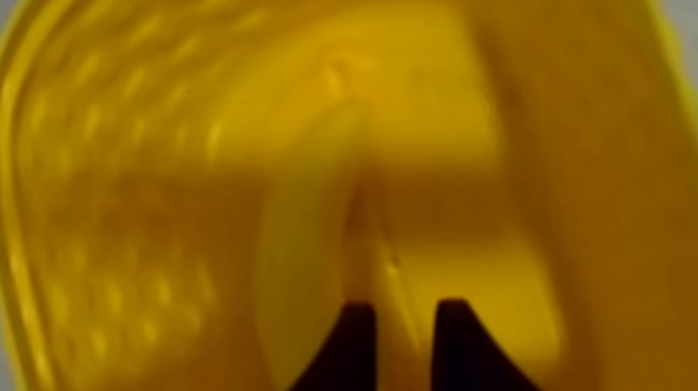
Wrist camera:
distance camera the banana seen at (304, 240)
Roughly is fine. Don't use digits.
Twenty-seven centimetres.
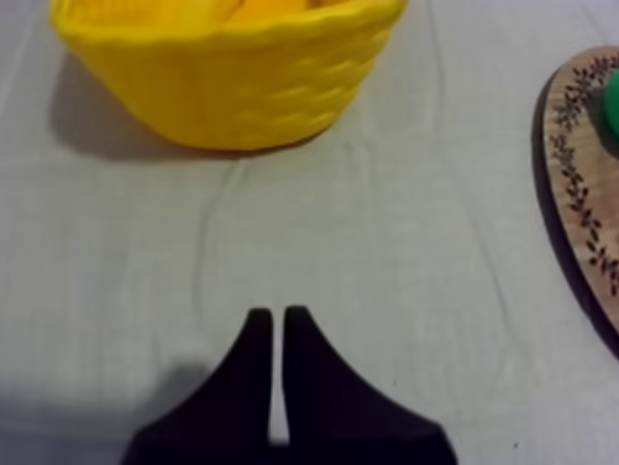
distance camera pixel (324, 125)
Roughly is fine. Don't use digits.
Thirty centimetres.
